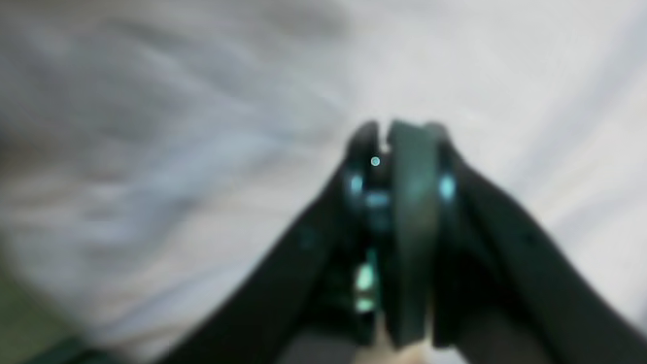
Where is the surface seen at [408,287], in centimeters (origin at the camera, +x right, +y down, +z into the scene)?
(1.6, 1.9, 9.6)

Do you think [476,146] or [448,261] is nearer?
[448,261]

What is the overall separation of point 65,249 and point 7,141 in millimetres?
33

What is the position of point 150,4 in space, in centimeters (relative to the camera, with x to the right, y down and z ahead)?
(-4.4, -4.7, 15.2)

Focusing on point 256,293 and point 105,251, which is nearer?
point 256,293

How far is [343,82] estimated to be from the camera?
15.0cm

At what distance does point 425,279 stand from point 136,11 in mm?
107

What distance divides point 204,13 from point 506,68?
8.3 cm

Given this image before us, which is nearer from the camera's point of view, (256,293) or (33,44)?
(256,293)

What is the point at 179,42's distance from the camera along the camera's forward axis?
153 millimetres

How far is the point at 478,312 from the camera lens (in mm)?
85

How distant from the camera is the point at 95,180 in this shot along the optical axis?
0.521 feet

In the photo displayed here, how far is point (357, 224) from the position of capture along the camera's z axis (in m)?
0.094

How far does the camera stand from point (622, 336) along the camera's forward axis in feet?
0.194

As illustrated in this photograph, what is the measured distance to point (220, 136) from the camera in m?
0.155

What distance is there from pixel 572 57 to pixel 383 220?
0.279ft

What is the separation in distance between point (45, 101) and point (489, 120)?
12.0 cm

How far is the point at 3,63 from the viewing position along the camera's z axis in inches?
6.19

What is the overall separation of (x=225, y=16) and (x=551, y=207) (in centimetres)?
10.4

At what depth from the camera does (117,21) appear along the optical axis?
153 millimetres

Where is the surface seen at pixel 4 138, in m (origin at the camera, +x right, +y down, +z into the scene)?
(-0.083, -0.011, 0.160)
